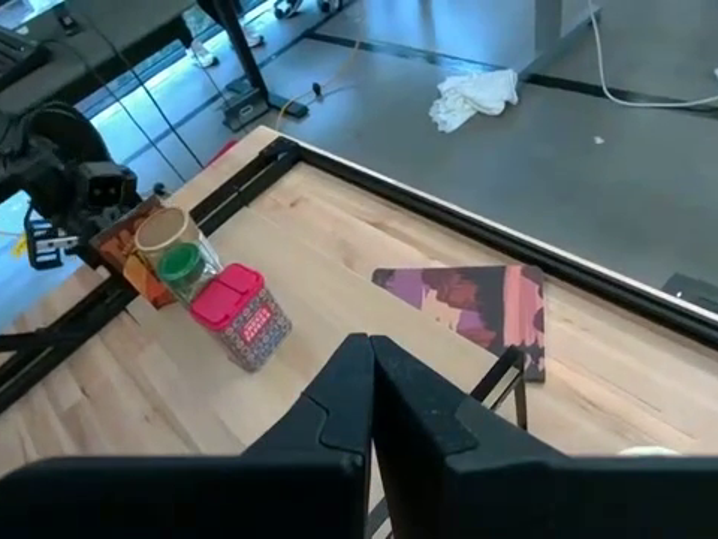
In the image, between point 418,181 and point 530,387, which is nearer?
point 530,387

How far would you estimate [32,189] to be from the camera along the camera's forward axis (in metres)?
0.552

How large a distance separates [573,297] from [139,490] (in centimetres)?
63.2

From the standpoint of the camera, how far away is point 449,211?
72.7 centimetres

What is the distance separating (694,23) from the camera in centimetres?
225.2

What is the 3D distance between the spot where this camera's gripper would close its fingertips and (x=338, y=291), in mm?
395

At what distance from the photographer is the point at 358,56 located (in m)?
2.877

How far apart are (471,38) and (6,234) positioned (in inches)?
113.45

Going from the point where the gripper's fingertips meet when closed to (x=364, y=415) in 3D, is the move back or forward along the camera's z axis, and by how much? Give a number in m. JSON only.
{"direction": "back", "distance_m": 0.042}

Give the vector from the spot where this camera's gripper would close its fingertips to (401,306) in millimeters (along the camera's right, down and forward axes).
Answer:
(38, 17, 365)

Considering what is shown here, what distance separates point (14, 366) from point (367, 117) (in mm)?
2012

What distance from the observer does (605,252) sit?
5.265 ft

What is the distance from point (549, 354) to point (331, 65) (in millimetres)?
2696

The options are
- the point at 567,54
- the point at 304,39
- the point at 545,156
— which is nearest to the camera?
the point at 545,156

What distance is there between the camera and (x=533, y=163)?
1935 mm

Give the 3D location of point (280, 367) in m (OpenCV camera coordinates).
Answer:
(-0.076, 0.094, 0.460)

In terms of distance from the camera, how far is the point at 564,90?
217.0 cm

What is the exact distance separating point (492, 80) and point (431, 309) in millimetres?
1893

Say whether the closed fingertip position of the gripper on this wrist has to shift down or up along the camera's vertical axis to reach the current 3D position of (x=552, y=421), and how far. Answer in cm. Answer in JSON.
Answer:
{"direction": "down", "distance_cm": 13.9}

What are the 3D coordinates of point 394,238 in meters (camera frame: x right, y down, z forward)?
(0.052, -0.046, 0.736)

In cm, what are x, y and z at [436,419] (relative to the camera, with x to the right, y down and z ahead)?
(1.0, 2.1, 6.6)

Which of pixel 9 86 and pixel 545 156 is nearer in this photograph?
pixel 9 86

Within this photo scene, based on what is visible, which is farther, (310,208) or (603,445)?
(310,208)

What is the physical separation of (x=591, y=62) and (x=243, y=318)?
7.800 feet

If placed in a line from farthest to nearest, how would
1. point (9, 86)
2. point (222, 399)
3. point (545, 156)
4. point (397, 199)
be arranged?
1. point (545, 156)
2. point (9, 86)
3. point (397, 199)
4. point (222, 399)

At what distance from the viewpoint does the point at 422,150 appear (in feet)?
7.064

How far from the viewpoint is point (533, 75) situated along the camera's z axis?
230.0 cm
